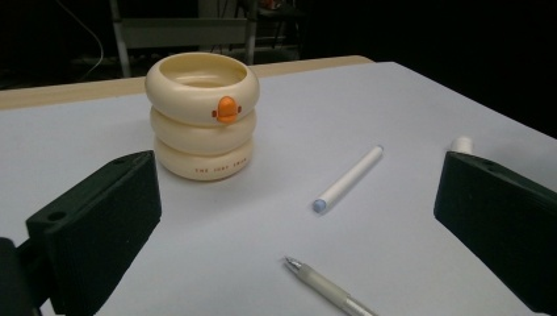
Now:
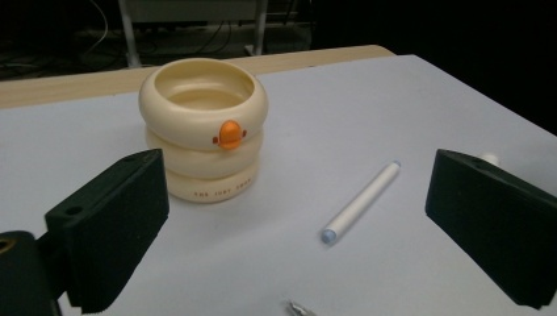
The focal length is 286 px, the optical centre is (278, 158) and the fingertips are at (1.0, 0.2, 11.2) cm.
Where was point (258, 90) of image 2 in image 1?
[251, 75]
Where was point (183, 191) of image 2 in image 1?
[184, 168]
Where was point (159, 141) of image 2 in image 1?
[163, 119]
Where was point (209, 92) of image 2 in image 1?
[206, 84]
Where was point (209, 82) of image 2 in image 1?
[206, 74]
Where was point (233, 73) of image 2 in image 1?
[227, 65]
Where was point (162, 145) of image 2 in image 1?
[165, 124]
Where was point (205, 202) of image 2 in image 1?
[205, 180]
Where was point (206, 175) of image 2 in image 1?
[206, 151]
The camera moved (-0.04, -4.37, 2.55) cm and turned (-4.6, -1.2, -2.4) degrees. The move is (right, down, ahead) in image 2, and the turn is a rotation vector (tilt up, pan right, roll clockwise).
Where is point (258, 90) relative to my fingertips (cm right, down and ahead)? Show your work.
In image 1: (251, 75)
Lens distortion: small
Without the rotation = (251, 75) rotated by (4.6, 1.2, 2.4) degrees = (260, 49)
Parallax in y = 49 - 90 = -41 px
Pixels from centre = 49 - 158 = -109 px
Depth = (focal length · move down - pixels from centre · move ahead) / parallax = (286 · (-4.37) - (-109) · 2.55) / (-41) = (-1249.82 - (-277.95)) / (-41) = -971.87 / (-41) = 23.7 cm
Right of the camera = (x - centre x) · depth / focal length = (258 - 278) · 23.7 / 286 = -1.7 cm
Down from the camera = (y - centre y) · depth / focal length = (90 - 158) · 23.7 / 286 = -5.6 cm
From the fingertips = (right, down, depth) - fingertips = (-1.7, -5.6, 23.7) - (1.0, 0.2, 11.2) = (-2.7, -5.8, 12.5) cm
Between the fingers? no
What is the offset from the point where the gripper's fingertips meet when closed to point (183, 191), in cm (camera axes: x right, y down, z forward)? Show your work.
In image 1: (184, 168)
Lens distortion: small
Without the rotation = (184, 168) rotated by (4.6, 1.2, 2.4) degrees = (191, 141)
Parallax in y = 141 - 191 = -50 px
Pixels from centre = 141 - 158 = -17 px
Depth = (focal length · move down - pixels from centre · move ahead) / parallax = (286 · (-4.37) - (-17) · 2.55) / (-50) = (-1249.82 - (-43.35)) / (-50) = -1206.47 / (-50) = 24.1 cm
Right of the camera = (x - centre x) · depth / focal length = (183 - 278) · 24.1 / 286 = -8.0 cm
Down from the camera = (y - centre y) · depth / focal length = (191 - 158) · 24.1 / 286 = 2.8 cm
From the fingertips = (right, down, depth) - fingertips = (-8.0, 2.8, 24.1) - (1.0, 0.2, 11.2) = (-9.0, 2.6, 12.9) cm
Between the fingers? no
